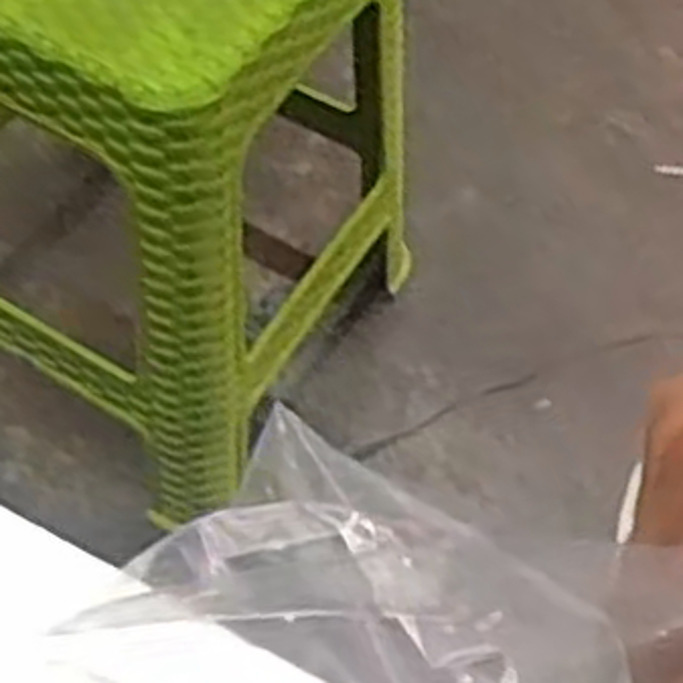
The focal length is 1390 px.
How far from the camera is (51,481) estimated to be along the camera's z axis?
3.853ft

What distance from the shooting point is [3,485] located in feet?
3.83

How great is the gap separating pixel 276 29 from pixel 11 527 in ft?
1.62

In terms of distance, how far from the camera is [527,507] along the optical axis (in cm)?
118.1

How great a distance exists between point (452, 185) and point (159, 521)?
17.21 inches

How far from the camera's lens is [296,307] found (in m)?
1.11

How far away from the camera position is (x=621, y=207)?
4.454 ft

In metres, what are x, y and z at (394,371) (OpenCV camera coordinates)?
(0.047, 0.027, 1.241)

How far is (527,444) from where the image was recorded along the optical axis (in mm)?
1229

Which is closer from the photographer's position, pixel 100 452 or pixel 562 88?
pixel 100 452

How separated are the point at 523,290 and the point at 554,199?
4.17 inches

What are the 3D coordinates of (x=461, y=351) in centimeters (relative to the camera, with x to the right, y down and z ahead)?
(10.8, 0.9, 126.5)

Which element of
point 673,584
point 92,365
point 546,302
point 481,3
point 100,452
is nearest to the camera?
point 673,584

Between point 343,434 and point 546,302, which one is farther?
point 546,302

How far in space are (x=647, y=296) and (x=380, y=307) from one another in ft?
0.84

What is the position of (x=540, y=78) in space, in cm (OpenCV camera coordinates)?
(21.0, -27.8, 146.3)

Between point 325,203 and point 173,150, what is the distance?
46.9 cm

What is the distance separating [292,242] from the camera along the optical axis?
4.382 feet

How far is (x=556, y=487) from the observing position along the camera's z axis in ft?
3.95

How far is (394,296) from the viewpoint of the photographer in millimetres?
1276

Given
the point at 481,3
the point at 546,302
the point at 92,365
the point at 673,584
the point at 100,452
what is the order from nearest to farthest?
the point at 673,584 < the point at 92,365 < the point at 100,452 < the point at 546,302 < the point at 481,3

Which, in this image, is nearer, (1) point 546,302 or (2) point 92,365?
(2) point 92,365

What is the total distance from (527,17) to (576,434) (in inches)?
19.90
